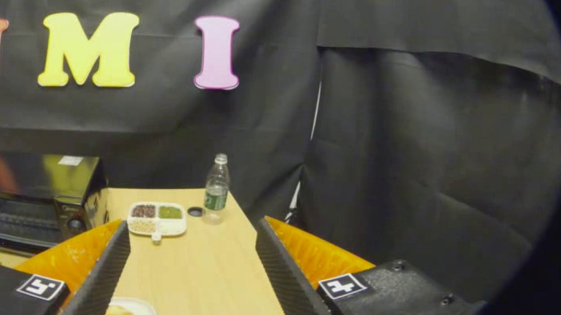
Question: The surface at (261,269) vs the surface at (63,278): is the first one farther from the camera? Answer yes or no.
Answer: yes

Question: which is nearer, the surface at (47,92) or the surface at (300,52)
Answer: surface at (47,92)

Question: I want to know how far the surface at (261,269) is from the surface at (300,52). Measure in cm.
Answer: 89.7

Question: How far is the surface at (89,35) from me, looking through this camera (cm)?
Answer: 57.3

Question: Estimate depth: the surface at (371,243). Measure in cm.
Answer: 83.0

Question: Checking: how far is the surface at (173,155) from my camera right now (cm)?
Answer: 85.8

